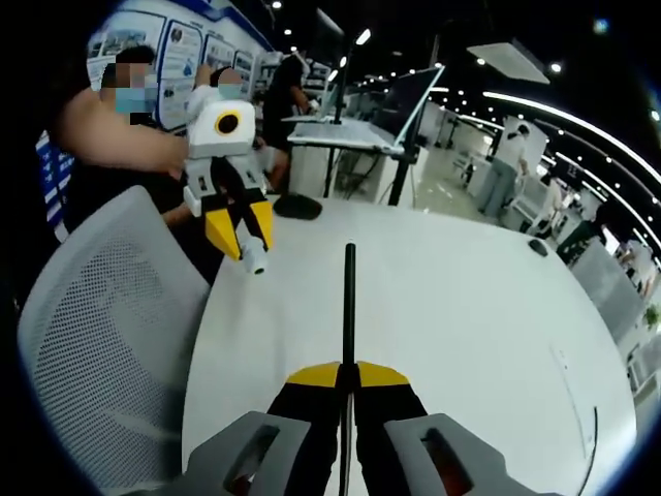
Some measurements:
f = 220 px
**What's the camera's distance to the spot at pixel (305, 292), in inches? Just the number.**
11.2

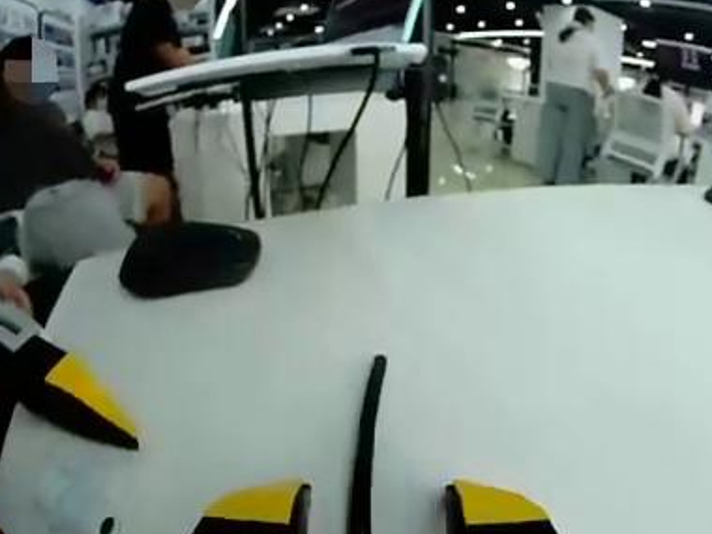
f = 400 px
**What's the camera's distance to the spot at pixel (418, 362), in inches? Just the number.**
7.1

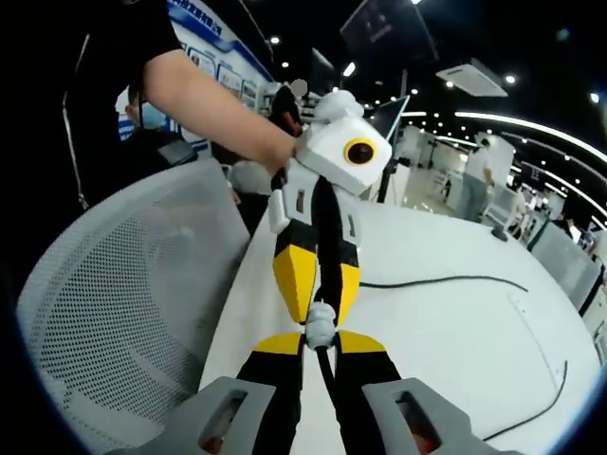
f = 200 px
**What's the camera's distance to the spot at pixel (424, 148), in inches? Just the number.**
193.8

